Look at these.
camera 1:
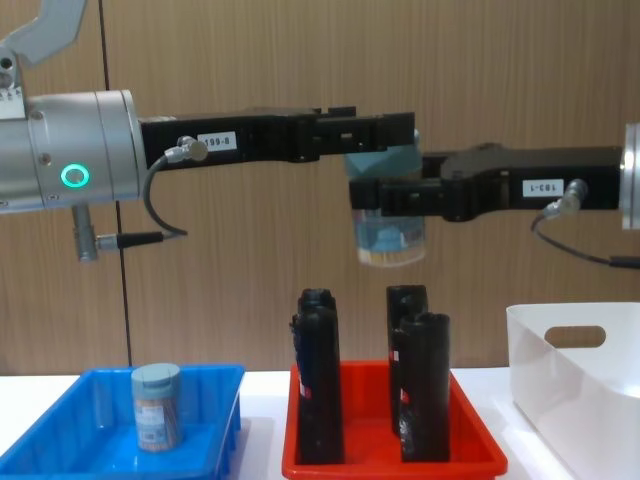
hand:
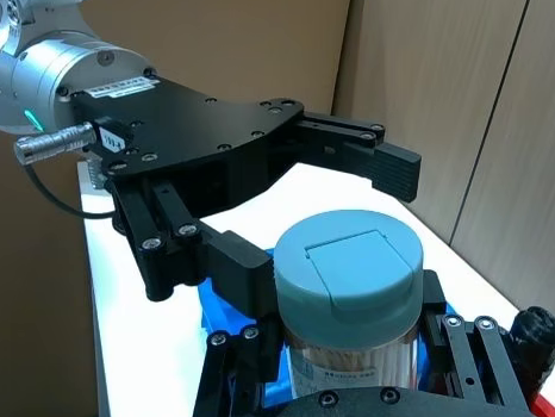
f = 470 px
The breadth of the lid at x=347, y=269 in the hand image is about 42 mm.
